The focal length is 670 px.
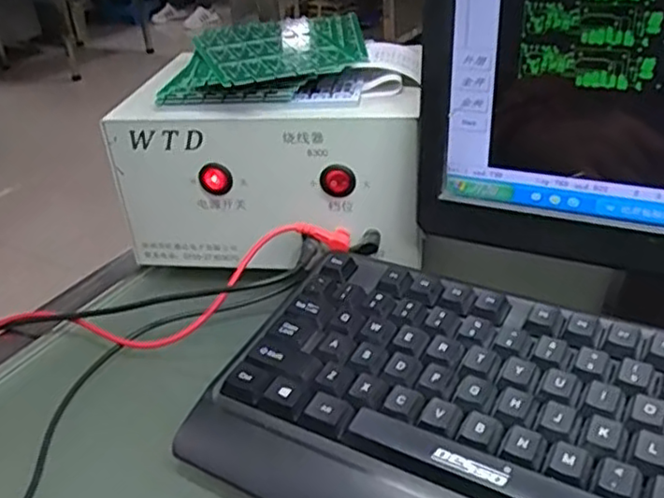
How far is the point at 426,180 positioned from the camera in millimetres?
380

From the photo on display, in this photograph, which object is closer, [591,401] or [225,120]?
[591,401]

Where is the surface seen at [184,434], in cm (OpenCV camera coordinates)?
(-7.4, 9.3, 33.6)

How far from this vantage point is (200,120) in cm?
41.5

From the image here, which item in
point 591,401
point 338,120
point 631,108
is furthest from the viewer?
point 631,108

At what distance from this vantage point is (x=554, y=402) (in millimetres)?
303

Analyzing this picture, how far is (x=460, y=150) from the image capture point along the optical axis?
367mm

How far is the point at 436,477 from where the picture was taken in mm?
283

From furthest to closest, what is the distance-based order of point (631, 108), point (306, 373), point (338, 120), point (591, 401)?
point (631, 108)
point (338, 120)
point (306, 373)
point (591, 401)

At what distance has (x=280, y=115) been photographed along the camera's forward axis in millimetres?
397

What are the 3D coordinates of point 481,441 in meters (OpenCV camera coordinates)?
(0.064, 0.083, 0.292)

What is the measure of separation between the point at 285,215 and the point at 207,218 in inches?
2.19

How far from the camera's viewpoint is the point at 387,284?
384mm

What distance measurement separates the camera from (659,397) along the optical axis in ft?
0.976

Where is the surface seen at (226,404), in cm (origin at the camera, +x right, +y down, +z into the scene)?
(-5.3, 7.8, 33.7)

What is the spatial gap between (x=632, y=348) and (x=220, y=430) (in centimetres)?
20.3

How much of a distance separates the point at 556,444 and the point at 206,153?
26.4cm

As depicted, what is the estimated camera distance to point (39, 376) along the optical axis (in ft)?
1.316

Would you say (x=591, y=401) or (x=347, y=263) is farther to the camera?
(x=347, y=263)

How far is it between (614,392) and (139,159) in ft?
1.012

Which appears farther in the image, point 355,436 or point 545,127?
point 545,127

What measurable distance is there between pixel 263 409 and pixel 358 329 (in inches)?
2.59

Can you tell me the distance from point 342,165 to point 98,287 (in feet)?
0.657
